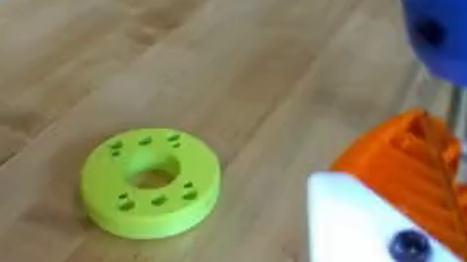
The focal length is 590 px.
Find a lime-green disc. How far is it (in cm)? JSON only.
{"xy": [148, 178], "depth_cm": 40.8}
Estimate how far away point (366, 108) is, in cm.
51.3
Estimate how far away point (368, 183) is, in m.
0.139
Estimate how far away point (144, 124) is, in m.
0.469
